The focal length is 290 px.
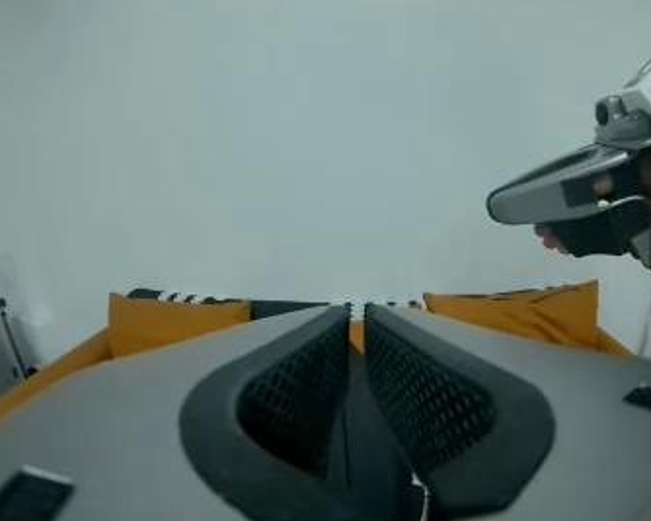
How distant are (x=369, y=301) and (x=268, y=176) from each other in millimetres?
544

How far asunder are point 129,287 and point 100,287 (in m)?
0.184

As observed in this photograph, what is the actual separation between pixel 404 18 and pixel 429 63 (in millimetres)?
178

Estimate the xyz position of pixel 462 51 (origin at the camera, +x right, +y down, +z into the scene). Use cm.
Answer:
(43.8, -64.3, 71.2)

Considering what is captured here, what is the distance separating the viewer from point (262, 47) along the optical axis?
0.809 metres

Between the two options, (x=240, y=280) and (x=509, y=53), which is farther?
(x=240, y=280)

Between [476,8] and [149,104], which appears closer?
[476,8]

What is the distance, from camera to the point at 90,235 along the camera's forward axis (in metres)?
1.150

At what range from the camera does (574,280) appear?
898 millimetres

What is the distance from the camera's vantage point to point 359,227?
3.133ft

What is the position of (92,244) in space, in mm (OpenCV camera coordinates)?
(-1013, -7, 1163)

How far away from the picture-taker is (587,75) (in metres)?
0.652

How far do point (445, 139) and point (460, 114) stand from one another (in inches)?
3.90

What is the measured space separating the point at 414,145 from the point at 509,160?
32.7 centimetres

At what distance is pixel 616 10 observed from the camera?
525 millimetres

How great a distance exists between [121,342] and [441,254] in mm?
1152

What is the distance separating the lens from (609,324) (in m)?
0.930

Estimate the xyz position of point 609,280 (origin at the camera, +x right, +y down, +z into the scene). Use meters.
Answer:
(1.065, 0.156, 0.878)

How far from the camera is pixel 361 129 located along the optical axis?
33.50 inches

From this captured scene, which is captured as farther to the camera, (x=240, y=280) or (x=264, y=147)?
(x=240, y=280)

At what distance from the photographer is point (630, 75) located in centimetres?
60.9
